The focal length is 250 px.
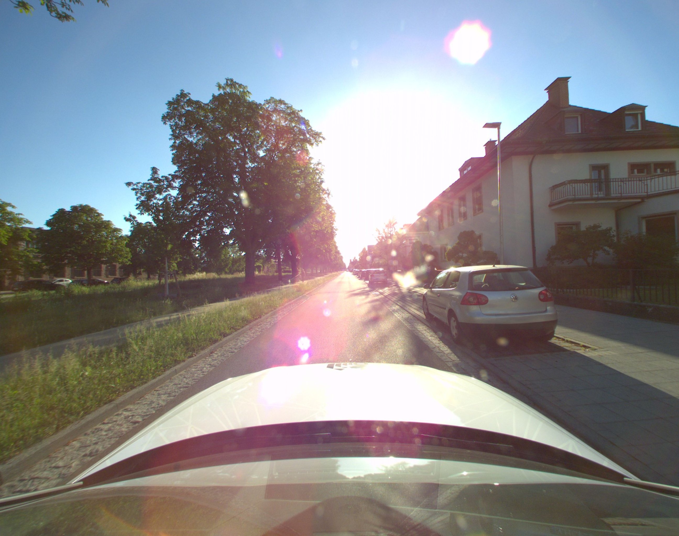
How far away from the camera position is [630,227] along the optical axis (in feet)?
44.9

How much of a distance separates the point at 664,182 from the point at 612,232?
157 inches

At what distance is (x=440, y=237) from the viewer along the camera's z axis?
25.9 metres

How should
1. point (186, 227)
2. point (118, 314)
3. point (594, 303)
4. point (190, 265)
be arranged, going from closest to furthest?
1. point (594, 303)
2. point (118, 314)
3. point (186, 227)
4. point (190, 265)

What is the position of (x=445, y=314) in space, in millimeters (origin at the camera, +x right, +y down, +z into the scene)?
(2225, 1054, 5596)

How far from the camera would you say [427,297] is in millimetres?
7299

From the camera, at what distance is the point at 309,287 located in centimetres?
2045

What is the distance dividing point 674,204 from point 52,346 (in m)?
23.5

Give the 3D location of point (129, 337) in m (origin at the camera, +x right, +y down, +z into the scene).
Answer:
(-4.18, 1.37, 4.94)

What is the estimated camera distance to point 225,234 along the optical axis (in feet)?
75.5

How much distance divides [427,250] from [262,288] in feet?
55.7

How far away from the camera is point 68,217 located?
31258 mm

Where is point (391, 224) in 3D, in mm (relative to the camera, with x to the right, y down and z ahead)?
(7572, -6670, 40965)

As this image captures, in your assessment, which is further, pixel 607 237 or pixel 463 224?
pixel 463 224

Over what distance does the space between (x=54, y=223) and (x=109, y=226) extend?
498cm

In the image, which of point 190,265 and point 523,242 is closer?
point 523,242

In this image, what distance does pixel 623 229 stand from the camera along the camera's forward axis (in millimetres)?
14006

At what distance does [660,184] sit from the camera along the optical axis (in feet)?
46.6

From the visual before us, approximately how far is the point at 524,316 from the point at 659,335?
2.53 metres

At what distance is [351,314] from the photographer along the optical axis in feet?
27.2

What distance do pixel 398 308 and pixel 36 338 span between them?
9523 mm

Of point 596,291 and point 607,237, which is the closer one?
point 596,291

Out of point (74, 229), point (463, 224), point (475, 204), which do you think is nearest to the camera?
point (475, 204)
